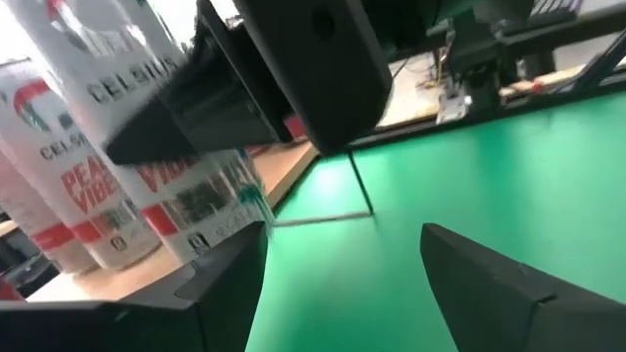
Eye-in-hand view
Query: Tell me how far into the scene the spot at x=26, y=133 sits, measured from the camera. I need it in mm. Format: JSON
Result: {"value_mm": 201}
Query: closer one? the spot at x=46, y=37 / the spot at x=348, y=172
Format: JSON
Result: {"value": "spot at x=46, y=37"}
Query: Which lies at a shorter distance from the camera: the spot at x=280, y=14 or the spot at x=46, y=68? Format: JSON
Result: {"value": "spot at x=280, y=14"}
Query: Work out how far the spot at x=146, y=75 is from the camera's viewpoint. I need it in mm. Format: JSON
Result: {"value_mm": 135}
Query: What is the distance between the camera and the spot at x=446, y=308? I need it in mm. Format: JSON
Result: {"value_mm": 89}
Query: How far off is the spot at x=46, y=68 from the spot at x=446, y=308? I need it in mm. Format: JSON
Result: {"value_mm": 166}
